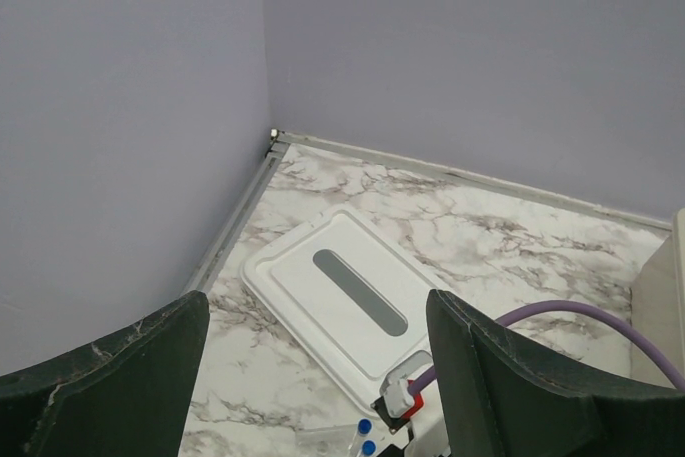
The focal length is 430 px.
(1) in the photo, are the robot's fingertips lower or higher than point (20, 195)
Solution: Lower
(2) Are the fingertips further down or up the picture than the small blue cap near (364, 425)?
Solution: Up
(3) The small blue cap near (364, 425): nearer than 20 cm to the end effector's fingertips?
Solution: No
